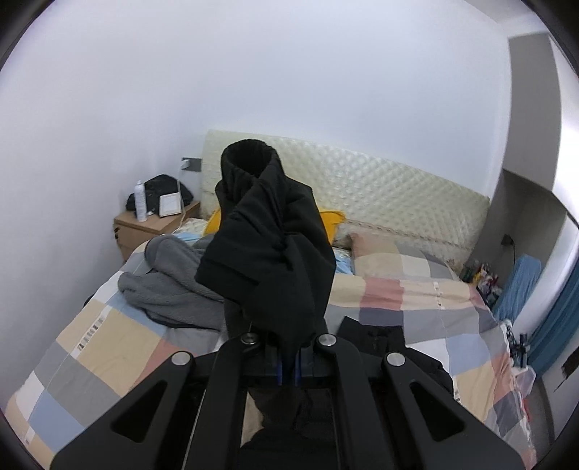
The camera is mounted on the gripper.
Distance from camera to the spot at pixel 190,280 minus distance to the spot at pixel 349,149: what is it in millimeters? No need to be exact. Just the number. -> -412
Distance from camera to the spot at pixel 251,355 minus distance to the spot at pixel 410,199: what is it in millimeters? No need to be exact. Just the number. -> -946
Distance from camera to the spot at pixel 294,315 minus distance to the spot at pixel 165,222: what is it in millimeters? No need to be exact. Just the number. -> -962
